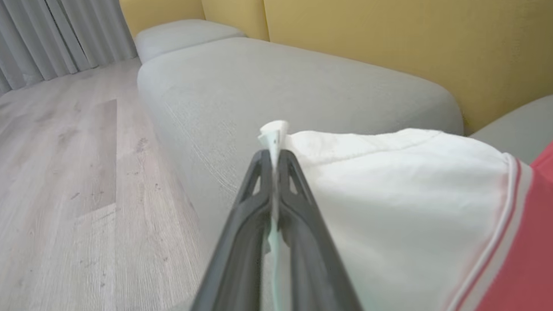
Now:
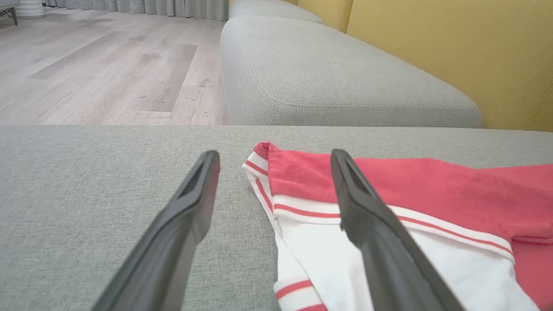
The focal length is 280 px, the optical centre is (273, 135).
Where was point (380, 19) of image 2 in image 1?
[301, 16]
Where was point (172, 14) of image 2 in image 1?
[75, 70]
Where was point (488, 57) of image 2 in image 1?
[437, 33]
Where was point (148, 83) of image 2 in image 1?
[77, 173]
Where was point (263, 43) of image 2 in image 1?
[192, 98]
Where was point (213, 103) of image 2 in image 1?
[161, 168]
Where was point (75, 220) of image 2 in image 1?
out of view
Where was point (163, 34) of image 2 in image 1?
[73, 99]
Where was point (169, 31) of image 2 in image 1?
[79, 92]
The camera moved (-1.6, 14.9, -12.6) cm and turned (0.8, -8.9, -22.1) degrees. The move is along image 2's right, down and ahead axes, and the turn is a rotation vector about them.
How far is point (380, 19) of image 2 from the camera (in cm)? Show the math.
Same point in image 1: (301, 16)
Lens distortion: small
Without the rotation = (301, 16) rotated by (-0.8, 8.9, 22.1) degrees = (389, 44)
Shift in y = 44 - 19 = 25 px
Pixels from centre = 44 - 135 = -91 px
Depth = (focal length * move down - pixels from centre * move ahead) / shift = (280 * 14.9 - (-91) * (-12.6)) / 25 = (4172 - 1146.6) / 25 = 3025.4 / 25 = 121.0 cm
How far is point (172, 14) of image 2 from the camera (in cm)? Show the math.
Same point in image 1: (75, 70)
Lens distortion: small
Without the rotation = (75, 70) rotated by (-0.8, 8.9, 22.1) degrees = (168, 23)
Shift in y = 23 - 14 = 9 px, too small to triangulate
Depth by eye ~ 325.0 cm
